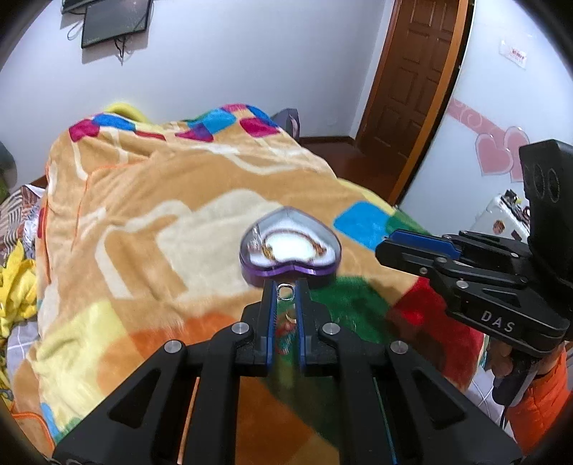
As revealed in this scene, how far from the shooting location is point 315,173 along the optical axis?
15.42 inches

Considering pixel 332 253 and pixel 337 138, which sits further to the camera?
pixel 337 138

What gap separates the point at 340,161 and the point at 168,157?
1714mm

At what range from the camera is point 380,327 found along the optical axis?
0.188 m

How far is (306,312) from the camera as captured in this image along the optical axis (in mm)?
91

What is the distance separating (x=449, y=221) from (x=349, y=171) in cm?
96.8

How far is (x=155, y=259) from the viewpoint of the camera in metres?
0.208

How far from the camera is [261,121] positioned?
0.679 m

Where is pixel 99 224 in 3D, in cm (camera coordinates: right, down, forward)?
(-26.0, -0.9, 22.2)

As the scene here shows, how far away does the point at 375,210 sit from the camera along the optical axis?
0.331 meters

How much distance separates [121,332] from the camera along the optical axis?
0.406ft

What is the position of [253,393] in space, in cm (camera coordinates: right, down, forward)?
(-2.4, 11.7, 12.5)

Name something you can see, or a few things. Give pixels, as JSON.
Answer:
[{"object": "small silver ring", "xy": [285, 292]}]

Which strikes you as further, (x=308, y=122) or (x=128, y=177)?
(x=308, y=122)

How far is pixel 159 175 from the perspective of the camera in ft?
0.919

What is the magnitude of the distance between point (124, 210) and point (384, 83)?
215.1cm

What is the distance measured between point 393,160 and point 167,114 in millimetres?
1841

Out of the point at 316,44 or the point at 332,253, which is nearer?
the point at 332,253
